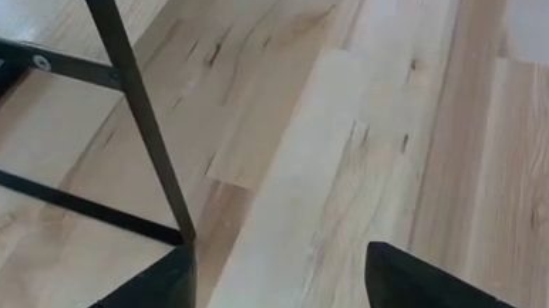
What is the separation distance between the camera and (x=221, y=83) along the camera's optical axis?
0.363m

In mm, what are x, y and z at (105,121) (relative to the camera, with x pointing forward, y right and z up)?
(341, -127, 25)

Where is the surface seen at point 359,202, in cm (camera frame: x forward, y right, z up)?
(29.8, 5.3, -3.1)

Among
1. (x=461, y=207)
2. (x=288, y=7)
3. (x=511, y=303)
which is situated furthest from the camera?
(x=288, y=7)

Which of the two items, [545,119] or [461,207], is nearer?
[461,207]

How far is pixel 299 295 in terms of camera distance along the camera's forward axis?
0.261 meters

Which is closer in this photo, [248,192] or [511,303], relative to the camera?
[511,303]

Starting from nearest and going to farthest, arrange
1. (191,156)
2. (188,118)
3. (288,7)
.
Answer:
(191,156) → (188,118) → (288,7)

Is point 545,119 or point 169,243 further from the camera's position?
point 545,119

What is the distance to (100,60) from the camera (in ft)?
0.535

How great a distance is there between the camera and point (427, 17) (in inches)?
15.98

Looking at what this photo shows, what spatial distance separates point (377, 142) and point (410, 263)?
23.9 centimetres

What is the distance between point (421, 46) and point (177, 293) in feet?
1.148

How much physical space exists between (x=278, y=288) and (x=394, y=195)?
9.8 cm

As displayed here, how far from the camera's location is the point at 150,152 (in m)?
0.201

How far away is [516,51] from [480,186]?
0.137 metres

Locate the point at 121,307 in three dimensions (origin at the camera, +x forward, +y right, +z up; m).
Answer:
(0.070, -0.024, -0.024)

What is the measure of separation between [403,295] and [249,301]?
186 mm

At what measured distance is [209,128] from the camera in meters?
0.336

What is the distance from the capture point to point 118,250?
0.912ft

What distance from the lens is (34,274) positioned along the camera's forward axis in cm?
26.8

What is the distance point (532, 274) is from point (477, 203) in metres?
0.051

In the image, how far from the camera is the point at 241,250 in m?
0.278
